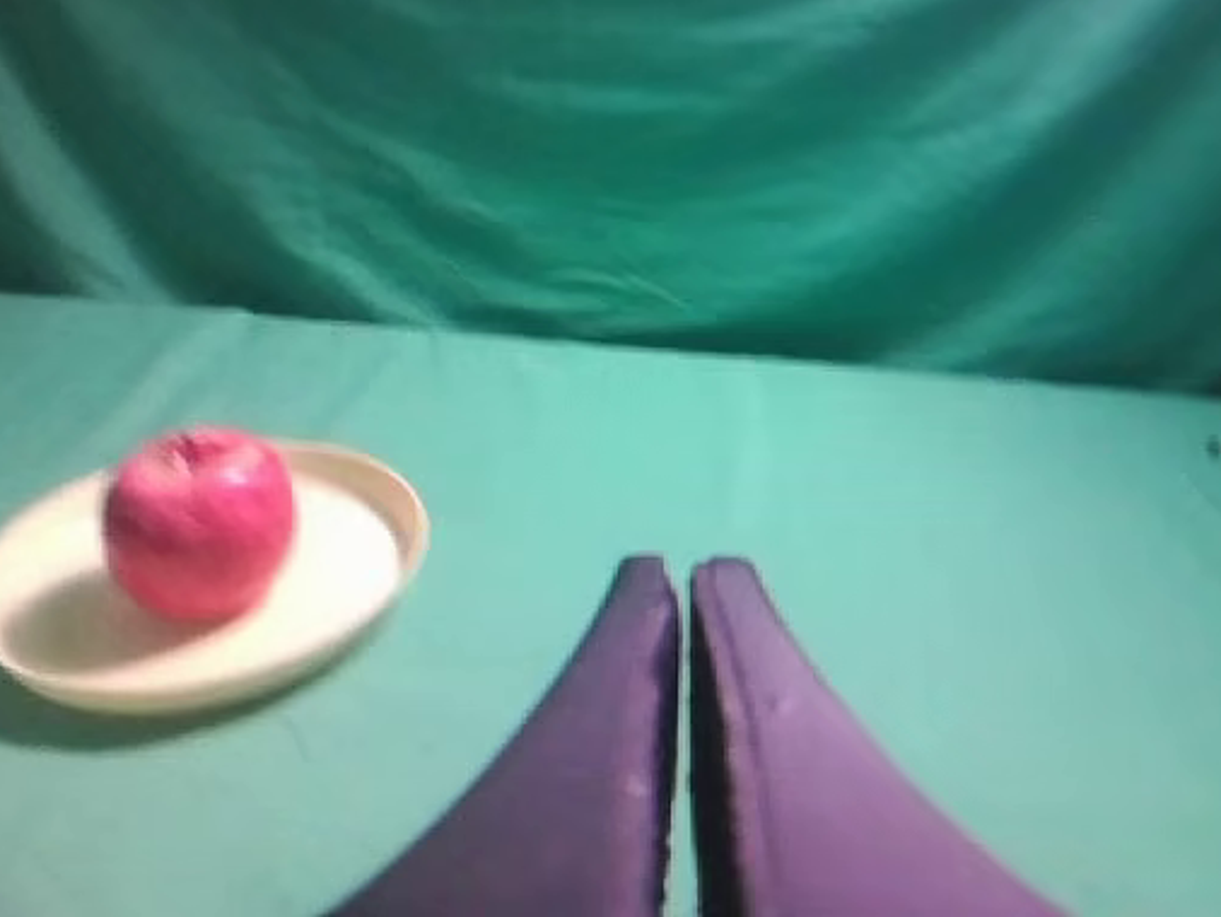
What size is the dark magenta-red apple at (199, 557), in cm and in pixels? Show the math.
Real span ≈ 8.1 cm
Edge pixels: (199, 430), (199, 626)
Span in pixels = 626 - 430 = 196 px
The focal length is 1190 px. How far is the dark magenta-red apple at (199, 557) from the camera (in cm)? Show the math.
Distance from the camera = focal length × real span / span in pixels = 1190 × 8.1 / 196 = 49.2 cm
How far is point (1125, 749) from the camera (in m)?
0.455
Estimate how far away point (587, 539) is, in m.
0.575
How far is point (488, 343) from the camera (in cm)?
77.8
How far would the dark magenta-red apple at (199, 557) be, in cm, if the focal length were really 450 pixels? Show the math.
Distance from the camera = focal length × real span / span in pixels = 450 × 8.1 / 196 = 18.6 cm
